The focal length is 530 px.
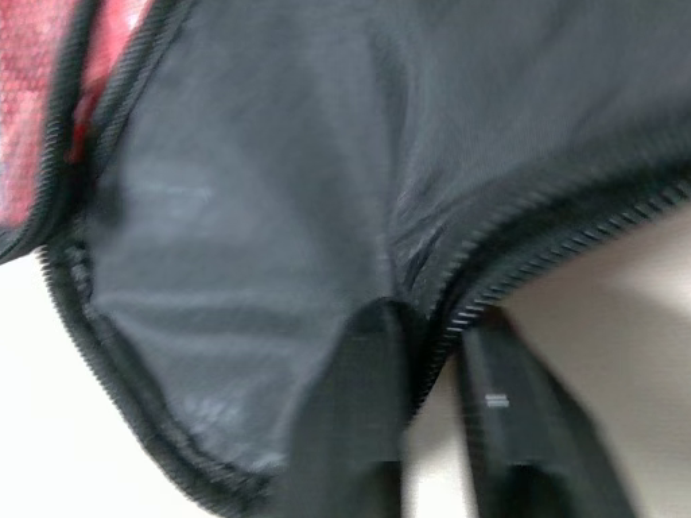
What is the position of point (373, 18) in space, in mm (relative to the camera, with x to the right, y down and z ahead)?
(6, -49, 108)

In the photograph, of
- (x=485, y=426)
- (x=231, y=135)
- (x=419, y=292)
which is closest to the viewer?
(x=485, y=426)

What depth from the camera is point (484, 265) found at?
0.08m

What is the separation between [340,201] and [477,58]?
0.123 ft

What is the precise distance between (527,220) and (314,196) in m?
0.05

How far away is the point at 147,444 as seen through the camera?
12.5 cm

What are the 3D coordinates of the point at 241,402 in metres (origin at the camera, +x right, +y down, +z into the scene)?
(-0.023, 0.032, 0.118)

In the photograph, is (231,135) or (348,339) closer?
(348,339)

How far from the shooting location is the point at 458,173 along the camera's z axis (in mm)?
94

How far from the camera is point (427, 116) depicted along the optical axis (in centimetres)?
9.9

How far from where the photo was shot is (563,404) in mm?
66

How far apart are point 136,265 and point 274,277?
0.144 feet

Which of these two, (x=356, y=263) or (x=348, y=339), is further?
(x=356, y=263)

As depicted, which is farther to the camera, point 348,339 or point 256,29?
point 256,29

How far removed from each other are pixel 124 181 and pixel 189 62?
36 millimetres

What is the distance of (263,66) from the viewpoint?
0.12m

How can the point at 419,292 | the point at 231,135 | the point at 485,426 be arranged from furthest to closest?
1. the point at 231,135
2. the point at 419,292
3. the point at 485,426

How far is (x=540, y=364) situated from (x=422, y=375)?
21mm

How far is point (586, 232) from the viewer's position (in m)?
0.07

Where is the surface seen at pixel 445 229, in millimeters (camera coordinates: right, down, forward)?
(17, -5, 92)

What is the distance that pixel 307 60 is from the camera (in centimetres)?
11.7

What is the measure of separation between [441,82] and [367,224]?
0.099 feet

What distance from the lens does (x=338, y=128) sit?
111mm
